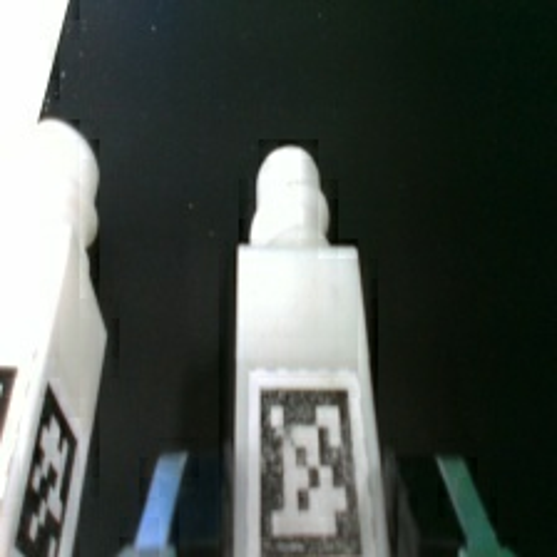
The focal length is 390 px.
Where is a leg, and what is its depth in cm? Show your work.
Location: (307, 324)
Opposite edges: (234, 351), (366, 351)
Size in pixels = 366 - 234 = 132 px
Real size: about 2.7 cm
Distance = focal length * real size / size in pixels = 390 * 2.7 / 132 = 8.0 cm
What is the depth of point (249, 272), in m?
0.08
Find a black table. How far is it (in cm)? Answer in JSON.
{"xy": [436, 150], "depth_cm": 15.4}
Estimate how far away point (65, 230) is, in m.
0.09
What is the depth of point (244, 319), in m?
0.08
